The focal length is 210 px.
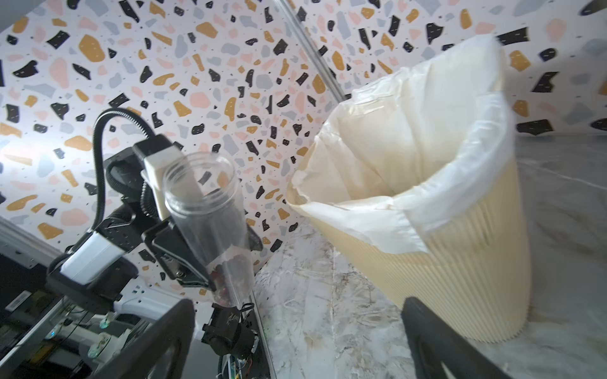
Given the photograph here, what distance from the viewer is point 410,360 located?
334 mm

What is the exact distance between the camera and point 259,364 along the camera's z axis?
49.9 cm

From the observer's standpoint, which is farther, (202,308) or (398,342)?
(202,308)

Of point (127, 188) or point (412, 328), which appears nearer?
point (412, 328)

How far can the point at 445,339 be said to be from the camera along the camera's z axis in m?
0.069

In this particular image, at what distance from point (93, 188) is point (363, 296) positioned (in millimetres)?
814

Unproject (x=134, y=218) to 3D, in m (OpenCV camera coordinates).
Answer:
(-0.244, 0.042, 0.315)

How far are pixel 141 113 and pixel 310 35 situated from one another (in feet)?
2.025

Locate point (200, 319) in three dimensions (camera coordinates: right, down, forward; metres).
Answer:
(-0.232, 0.288, 0.500)

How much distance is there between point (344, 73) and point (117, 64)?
2.355 ft

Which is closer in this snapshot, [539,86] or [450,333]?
[450,333]

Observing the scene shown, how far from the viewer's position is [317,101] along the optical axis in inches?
33.57

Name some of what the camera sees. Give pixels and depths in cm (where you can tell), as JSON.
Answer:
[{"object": "ribbed cream bin", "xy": [459, 279], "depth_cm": 21.4}, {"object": "clear lidless jar", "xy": [207, 210]}]

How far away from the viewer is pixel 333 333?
44.4 cm

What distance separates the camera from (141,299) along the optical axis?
450 mm

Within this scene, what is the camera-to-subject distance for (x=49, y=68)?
0.577 metres

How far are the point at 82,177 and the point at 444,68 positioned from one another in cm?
91.3

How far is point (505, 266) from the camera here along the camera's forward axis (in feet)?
0.690
